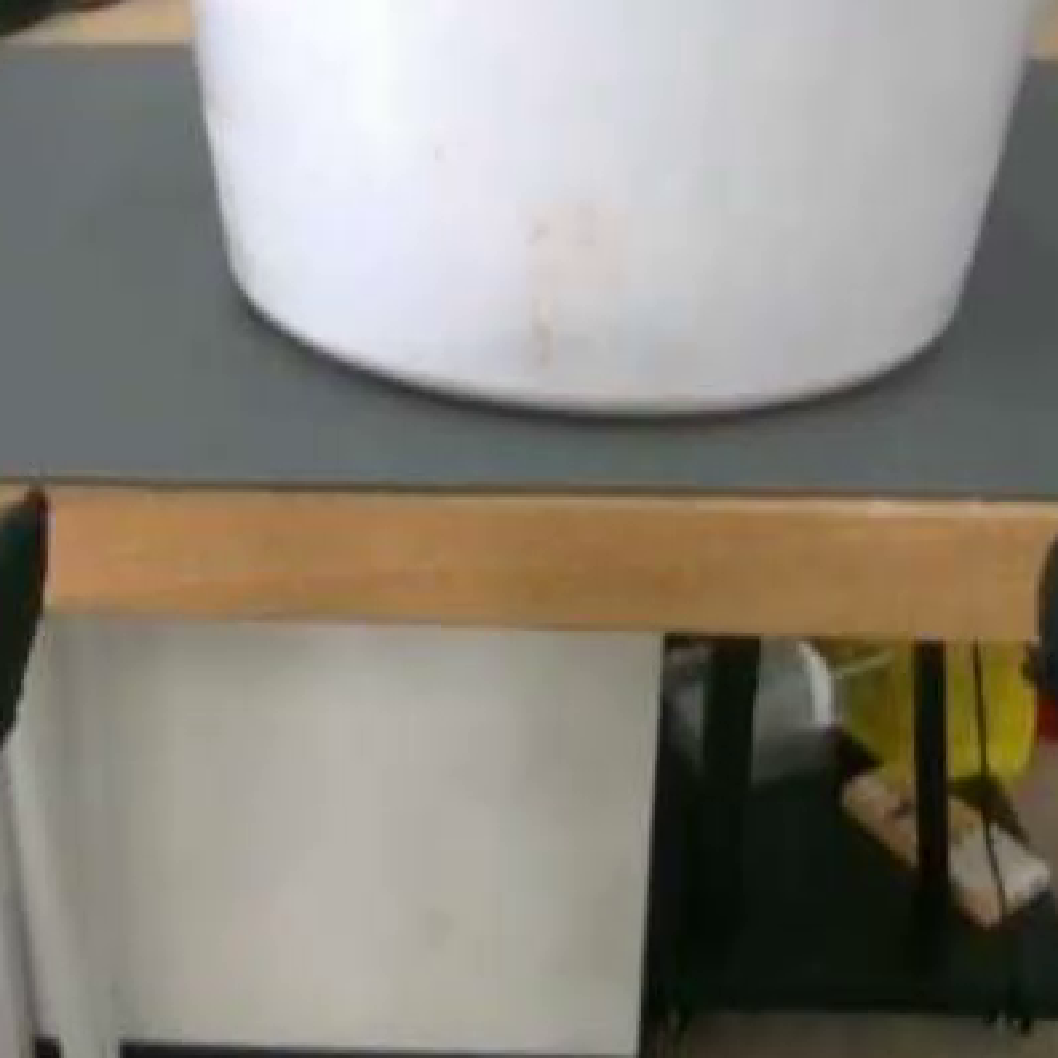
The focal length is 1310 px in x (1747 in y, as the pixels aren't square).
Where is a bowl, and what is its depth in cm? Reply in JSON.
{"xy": [629, 92], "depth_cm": 25.5}
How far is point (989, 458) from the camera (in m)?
0.29
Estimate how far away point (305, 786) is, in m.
1.11
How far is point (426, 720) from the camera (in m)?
1.09
